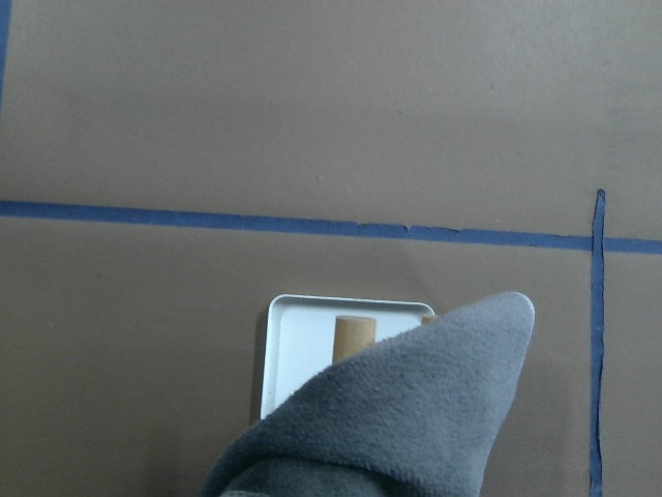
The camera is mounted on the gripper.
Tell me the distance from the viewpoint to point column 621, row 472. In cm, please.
32.5

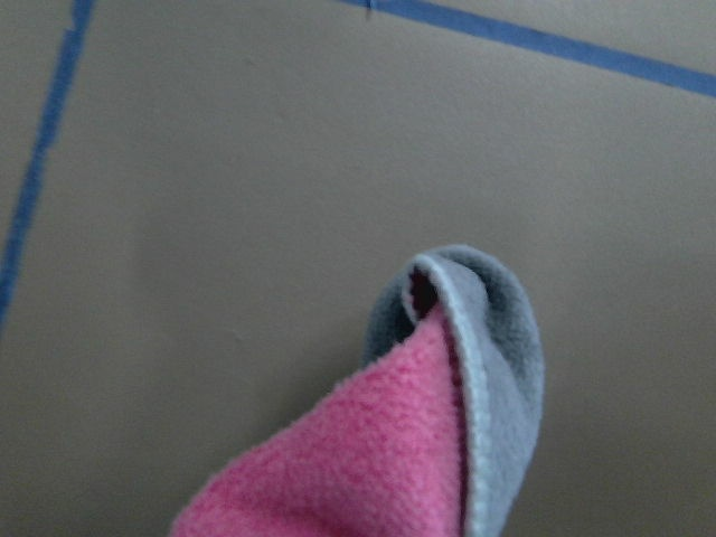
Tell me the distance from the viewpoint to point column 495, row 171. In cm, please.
23.8

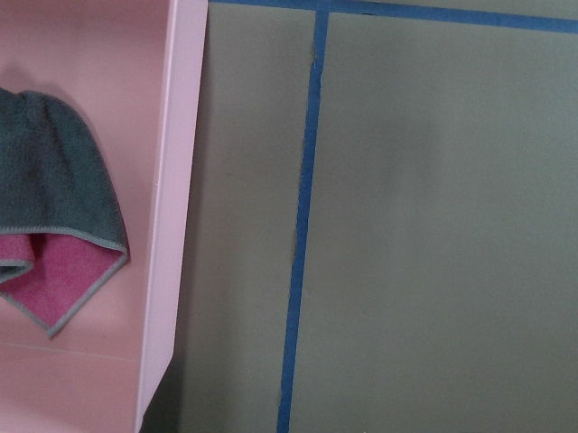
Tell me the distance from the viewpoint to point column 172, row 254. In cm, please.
29.9

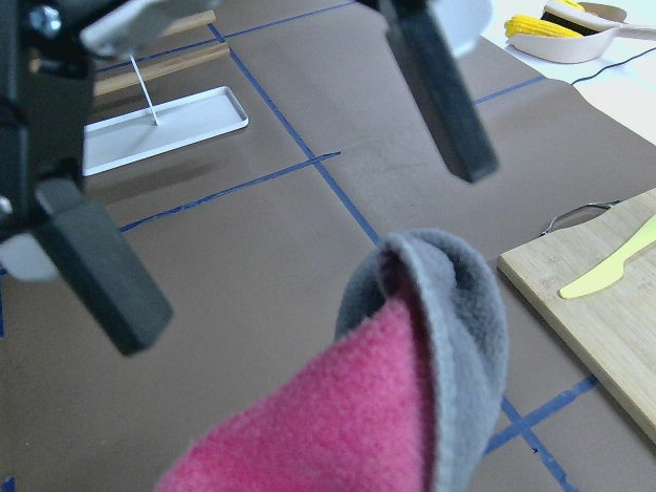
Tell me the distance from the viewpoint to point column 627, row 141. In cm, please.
64.0

